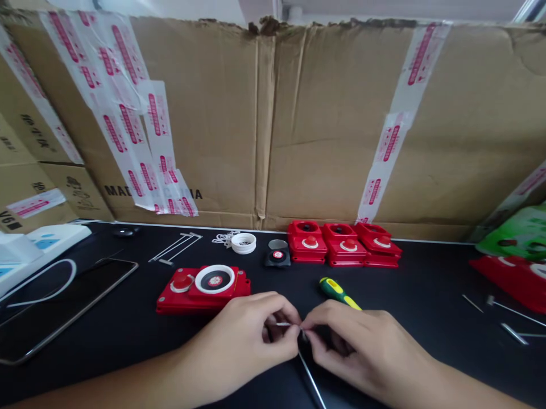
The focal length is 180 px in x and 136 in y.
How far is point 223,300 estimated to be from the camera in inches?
9.13

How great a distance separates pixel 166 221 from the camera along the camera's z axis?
0.467 metres

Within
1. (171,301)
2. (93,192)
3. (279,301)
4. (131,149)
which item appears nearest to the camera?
(279,301)

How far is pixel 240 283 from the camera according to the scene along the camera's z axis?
10.81 inches

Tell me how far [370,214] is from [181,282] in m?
0.438

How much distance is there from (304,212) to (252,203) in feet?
0.434

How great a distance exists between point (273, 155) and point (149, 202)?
0.336 m

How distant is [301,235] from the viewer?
38.8 cm

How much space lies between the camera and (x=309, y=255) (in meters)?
0.367

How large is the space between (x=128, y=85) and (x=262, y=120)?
0.223 meters

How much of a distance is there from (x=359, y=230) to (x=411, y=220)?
165mm

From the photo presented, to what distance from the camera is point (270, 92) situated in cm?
29.5

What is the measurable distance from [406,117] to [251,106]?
270 mm

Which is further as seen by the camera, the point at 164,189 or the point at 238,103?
the point at 164,189

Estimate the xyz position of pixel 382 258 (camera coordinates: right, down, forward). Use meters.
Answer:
(0.225, 0.148, 0.372)

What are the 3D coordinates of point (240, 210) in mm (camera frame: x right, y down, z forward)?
(-81, 22, 444)

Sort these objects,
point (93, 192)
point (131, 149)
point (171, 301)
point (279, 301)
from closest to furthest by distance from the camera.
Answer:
1. point (279, 301)
2. point (171, 301)
3. point (131, 149)
4. point (93, 192)

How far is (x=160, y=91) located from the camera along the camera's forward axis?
0.286 m

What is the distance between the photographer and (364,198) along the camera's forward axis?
42.1 centimetres

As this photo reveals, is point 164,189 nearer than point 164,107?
No

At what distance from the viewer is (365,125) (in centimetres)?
32.5

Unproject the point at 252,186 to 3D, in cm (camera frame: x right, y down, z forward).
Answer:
(-4.7, -5.5, 40.2)

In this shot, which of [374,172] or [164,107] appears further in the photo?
[374,172]
